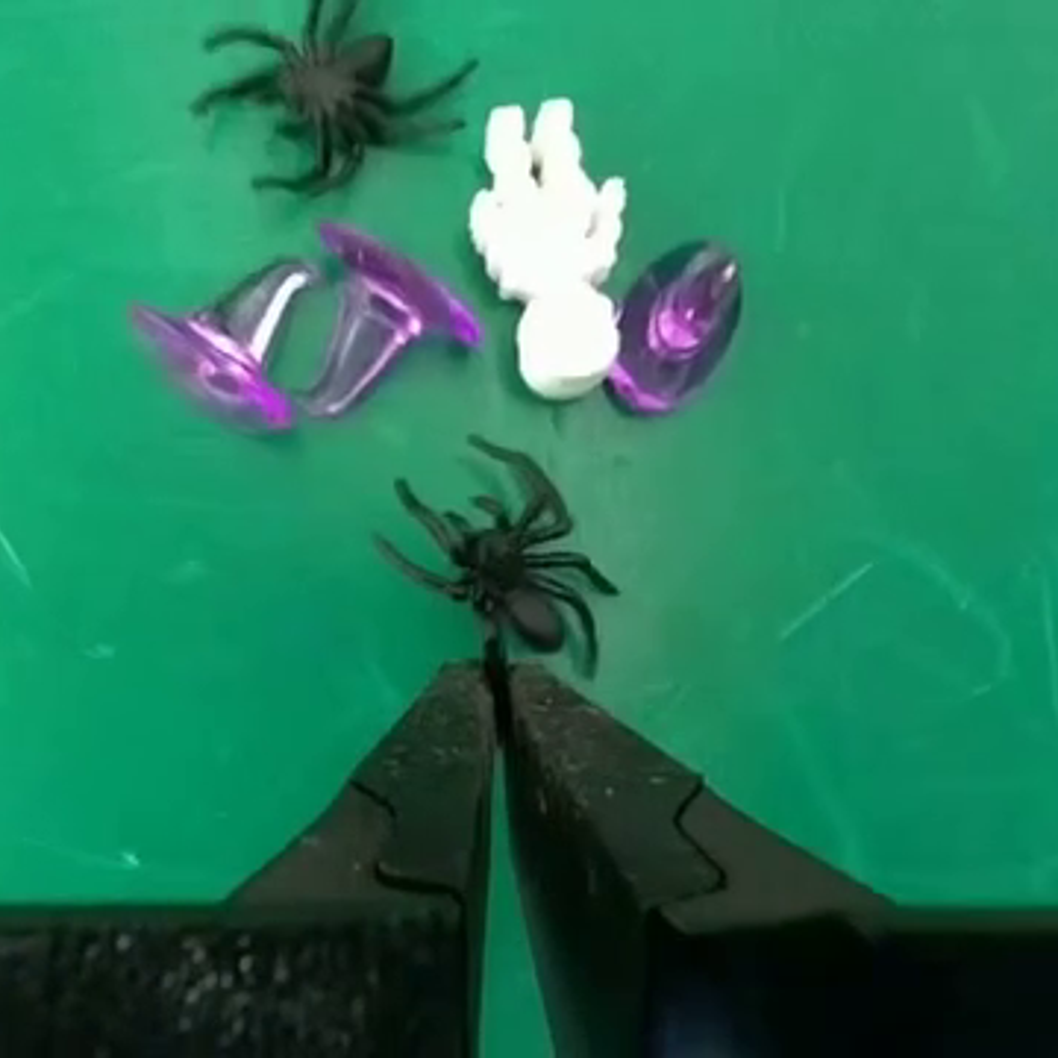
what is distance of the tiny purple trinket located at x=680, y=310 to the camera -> 12 cm
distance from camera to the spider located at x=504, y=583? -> 12 cm
